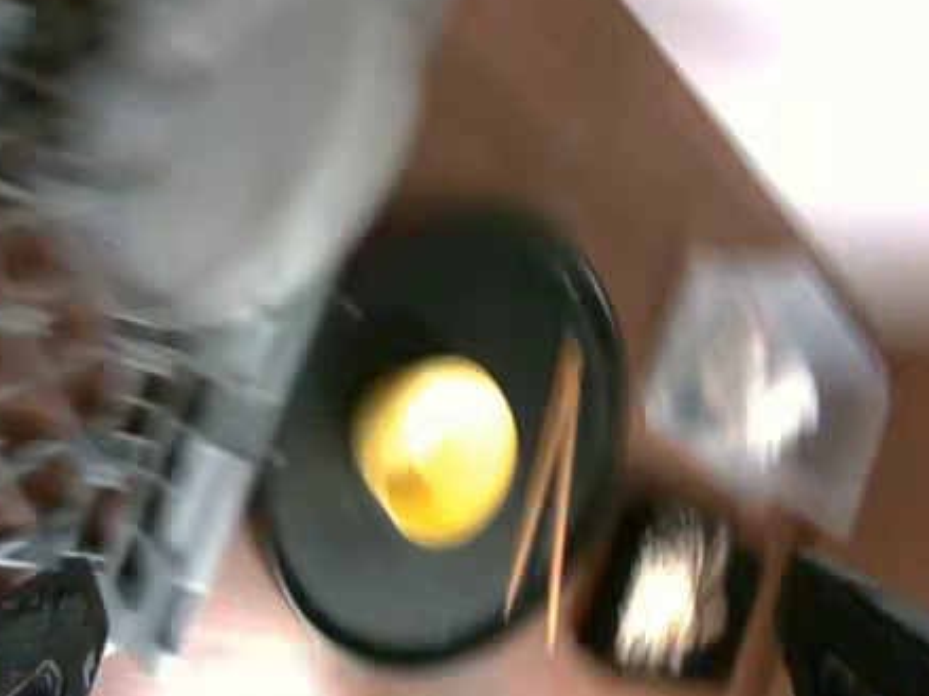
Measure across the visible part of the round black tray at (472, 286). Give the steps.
True span ~ 35.2 cm
Opposite edges: (368, 659), (541, 227)
Apparent span = sqrt((541 - 368)**2 + (659 - 227)**2) = 465 px
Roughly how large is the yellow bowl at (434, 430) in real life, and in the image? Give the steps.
True span ~ 13.1 cm
Opposite edges: (400, 370), (479, 529)
Apparent span = sqrt((479 - 400)**2 + (529 - 370)**2) = 178 px
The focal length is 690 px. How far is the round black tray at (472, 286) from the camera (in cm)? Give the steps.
Depth = focal length * true span / apparent span = 690 * 35.2 / 465 = 52.2 cm
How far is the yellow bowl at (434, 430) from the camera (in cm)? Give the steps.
Depth = focal length * true span / apparent span = 690 * 13.1 / 178 = 50.8 cm
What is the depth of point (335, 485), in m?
0.471
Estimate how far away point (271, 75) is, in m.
0.329
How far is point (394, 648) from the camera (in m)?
0.520
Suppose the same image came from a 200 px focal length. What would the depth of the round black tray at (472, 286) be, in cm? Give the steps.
Depth = focal length * true span / apparent span = 200 * 35.2 / 465 = 15.1 cm
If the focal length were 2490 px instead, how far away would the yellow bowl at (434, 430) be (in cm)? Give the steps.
Depth = focal length * true span / apparent span = 2490 * 13.1 / 178 = 183.3 cm
